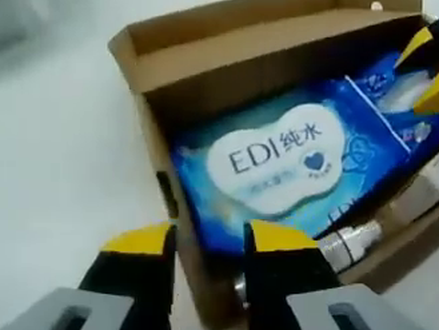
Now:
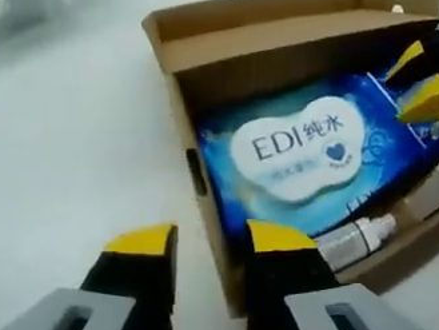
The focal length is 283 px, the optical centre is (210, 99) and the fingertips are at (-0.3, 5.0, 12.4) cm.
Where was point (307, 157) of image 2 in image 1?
[285, 168]
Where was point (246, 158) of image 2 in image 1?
[223, 172]
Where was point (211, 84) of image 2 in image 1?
[184, 99]
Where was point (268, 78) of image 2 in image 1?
[243, 88]
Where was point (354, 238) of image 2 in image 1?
[336, 248]
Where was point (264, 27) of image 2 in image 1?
[239, 35]
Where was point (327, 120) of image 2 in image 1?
[305, 129]
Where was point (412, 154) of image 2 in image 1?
[396, 158]
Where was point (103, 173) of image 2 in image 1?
[81, 191]
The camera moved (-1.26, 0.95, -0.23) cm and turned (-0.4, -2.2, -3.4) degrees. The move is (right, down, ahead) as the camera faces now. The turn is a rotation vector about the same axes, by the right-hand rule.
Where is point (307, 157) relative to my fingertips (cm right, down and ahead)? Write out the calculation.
Match in image 1: (285, 168)
Lens distortion: too large to triangulate
Depth ~ 19.6 cm
Right of the camera ~ 7.1 cm
Down from the camera ~ 4.3 cm
From the fingertips = (right, down, depth) - fingertips = (7.1, 4.3, 19.6) - (-0.3, 5.0, 12.4) = (7.4, -0.7, 7.2) cm
Between the fingers? no
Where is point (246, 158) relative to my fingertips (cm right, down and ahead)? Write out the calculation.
Match in image 1: (223, 172)
Lens distortion: too large to triangulate
Depth ~ 20.3 cm
Right of the camera = (x - centre x) * depth / focal length = (246 - 210) * 20.3 / 283 = 2.6 cm
Down from the camera = (y - centre y) * depth / focal length = (158 - 99) * 20.3 / 283 = 4.2 cm
From the fingertips = (right, down, depth) - fingertips = (2.6, 4.2, 20.3) - (-0.3, 5.0, 12.4) = (2.9, -0.8, 7.9) cm
Between the fingers? no
